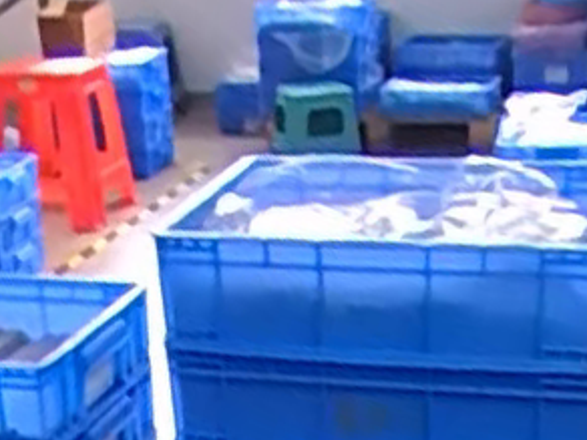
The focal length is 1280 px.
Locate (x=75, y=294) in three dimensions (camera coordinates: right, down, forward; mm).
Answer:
(-283, 97, 1655)

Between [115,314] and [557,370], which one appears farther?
[115,314]

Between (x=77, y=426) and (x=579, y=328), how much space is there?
0.650 metres

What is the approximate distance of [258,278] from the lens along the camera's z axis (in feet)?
3.650

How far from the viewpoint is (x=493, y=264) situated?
1.042 meters

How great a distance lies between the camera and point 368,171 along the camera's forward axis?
4.420ft

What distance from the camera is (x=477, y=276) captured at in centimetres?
104.3

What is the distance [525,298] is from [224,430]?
1.000 ft

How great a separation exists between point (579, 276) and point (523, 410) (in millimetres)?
129

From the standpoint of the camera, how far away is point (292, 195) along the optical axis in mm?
1400

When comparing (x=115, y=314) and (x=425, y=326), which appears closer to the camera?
(x=425, y=326)

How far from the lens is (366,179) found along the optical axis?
53.40 inches

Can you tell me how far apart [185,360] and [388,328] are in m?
0.196

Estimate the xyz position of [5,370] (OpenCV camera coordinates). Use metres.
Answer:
(-0.313, 0.164, 1.384)

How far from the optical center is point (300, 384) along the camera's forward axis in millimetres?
1114

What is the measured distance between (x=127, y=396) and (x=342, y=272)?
0.570 meters

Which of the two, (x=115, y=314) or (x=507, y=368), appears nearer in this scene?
(x=507, y=368)

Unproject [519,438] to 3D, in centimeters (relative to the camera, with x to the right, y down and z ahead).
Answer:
(19.0, 18.4, 107.8)

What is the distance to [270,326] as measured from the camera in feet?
3.657

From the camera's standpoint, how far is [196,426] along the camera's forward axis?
1.167 meters

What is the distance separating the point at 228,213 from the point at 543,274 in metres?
0.333
